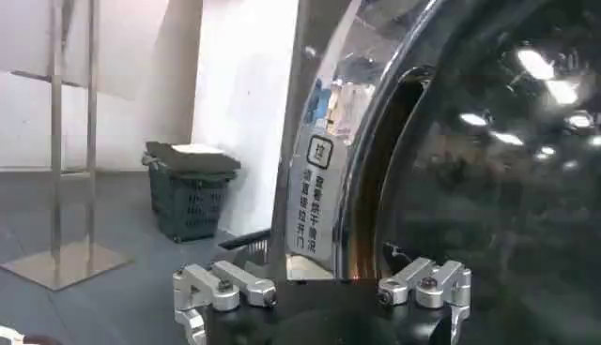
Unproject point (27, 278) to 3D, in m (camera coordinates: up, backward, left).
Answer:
(-0.340, -1.045, 0.938)

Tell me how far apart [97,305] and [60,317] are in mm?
95

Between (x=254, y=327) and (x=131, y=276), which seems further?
(x=131, y=276)

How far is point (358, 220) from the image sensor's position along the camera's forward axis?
0.239 m

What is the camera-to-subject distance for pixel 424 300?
0.129 metres

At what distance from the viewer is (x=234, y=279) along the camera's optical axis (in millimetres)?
139

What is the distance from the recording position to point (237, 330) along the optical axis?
11.8 cm

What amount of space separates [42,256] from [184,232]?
545mm

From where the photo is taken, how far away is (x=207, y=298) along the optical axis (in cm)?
12.8

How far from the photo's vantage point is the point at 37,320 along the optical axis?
0.856m

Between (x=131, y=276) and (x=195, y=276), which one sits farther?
(x=131, y=276)

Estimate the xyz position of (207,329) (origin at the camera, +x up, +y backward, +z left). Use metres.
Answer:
(-0.058, -0.119, 0.038)

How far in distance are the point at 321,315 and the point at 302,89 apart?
0.257 meters

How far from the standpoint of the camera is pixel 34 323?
2.761ft

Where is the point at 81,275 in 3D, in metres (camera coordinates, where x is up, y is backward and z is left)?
(-0.347, -1.107, 0.802)

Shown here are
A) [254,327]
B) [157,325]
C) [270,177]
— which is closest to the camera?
[254,327]

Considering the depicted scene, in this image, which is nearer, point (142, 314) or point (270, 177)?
point (142, 314)

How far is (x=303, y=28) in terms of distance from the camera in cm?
32.8

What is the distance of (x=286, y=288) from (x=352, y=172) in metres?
0.114

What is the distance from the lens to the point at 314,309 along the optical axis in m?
0.126

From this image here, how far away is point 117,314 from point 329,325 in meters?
1.052

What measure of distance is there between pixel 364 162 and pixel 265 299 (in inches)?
5.33

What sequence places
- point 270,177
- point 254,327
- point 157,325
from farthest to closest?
point 270,177, point 157,325, point 254,327
